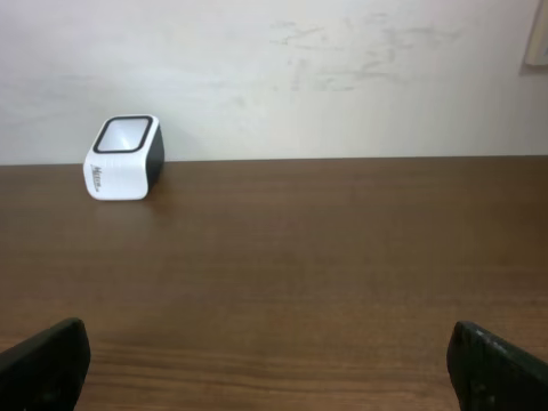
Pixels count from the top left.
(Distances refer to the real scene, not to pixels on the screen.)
Compute the norm of the vector from the spot at (306, 306) to the spot at (178, 344). A rough figure will do. Don't use digits.
Answer:
One hundred fifteen millimetres.
The spot at (483, 359) and the spot at (372, 379): how much farther off is the second one? A rough figure will do. Don't use digits.
Answer:
One hundred eighty-nine millimetres.
Quick sanity check: the spot at (231, 58) more than 300 millimetres out from the camera?
Answer:
Yep.
